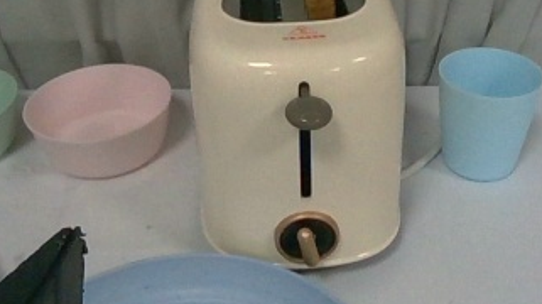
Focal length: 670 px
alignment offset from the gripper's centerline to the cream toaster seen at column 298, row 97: right 0.2 cm, then down 11.6 cm
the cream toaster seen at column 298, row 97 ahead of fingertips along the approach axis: 22.8 cm
